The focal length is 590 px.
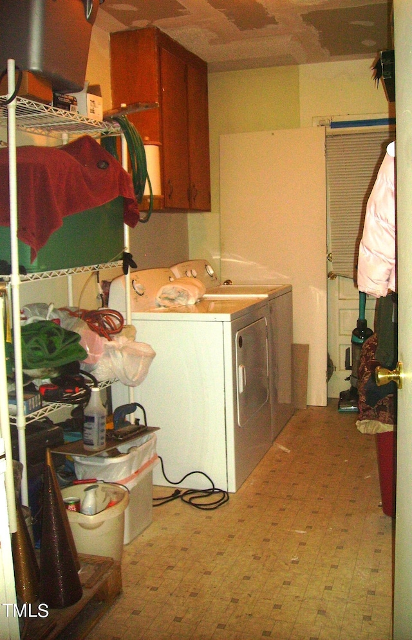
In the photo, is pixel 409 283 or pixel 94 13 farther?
pixel 94 13

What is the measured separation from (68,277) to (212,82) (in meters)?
2.39

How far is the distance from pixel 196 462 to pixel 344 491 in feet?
2.46

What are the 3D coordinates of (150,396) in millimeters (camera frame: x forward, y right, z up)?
(3070, -289, -396)

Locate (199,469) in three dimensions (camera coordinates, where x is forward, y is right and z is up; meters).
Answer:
(3.00, -0.03, -0.76)

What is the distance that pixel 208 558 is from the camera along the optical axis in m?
2.36

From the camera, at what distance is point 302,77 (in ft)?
14.4

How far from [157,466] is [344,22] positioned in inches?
108

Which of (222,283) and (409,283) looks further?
(222,283)

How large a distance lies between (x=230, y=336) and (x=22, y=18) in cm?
158

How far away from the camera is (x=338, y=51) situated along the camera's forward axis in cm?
405

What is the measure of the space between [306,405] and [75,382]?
8.12ft

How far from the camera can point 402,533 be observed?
1.46 m

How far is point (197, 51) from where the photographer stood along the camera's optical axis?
3.94m

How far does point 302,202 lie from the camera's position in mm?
4367

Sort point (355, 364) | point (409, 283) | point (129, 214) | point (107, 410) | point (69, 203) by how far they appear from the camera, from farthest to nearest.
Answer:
point (355, 364) > point (107, 410) > point (129, 214) > point (69, 203) > point (409, 283)

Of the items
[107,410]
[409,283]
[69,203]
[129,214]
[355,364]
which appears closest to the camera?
[409,283]

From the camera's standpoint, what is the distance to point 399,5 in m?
1.42

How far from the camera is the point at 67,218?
2258 millimetres

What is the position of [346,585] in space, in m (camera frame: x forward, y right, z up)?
(2.15, 0.51, -0.97)

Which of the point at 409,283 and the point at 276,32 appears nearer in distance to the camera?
the point at 409,283

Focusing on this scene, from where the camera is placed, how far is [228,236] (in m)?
4.58

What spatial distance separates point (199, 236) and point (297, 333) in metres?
1.11
